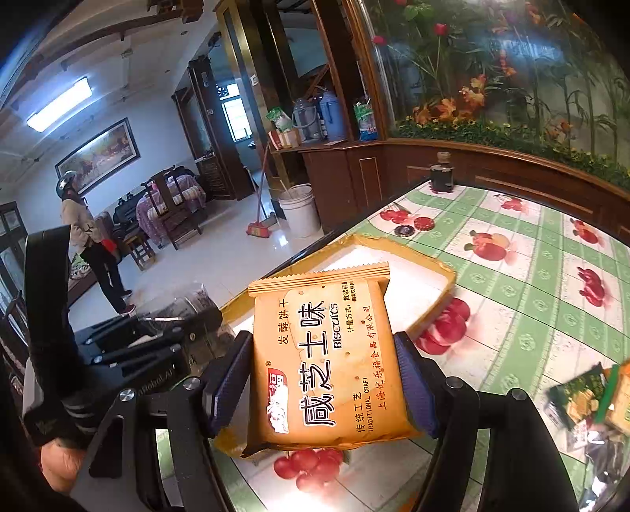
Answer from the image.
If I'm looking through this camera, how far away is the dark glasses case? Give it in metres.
Dark glasses case not found
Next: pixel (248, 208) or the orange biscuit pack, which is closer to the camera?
The orange biscuit pack
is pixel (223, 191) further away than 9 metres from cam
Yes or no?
No
